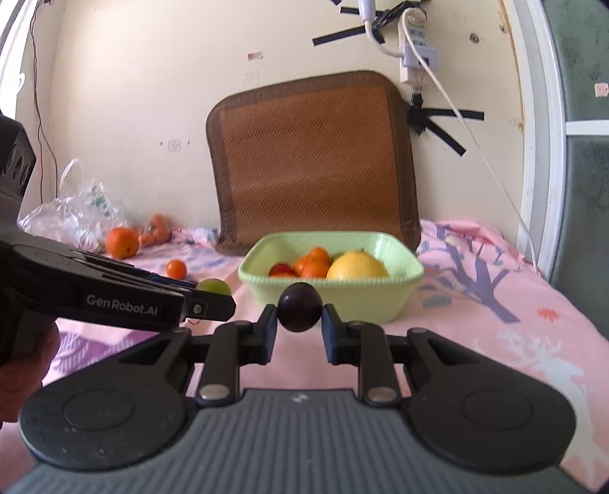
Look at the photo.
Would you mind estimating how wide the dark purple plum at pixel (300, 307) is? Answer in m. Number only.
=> 0.024
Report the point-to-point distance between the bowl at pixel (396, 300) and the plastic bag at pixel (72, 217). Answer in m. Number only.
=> 0.673
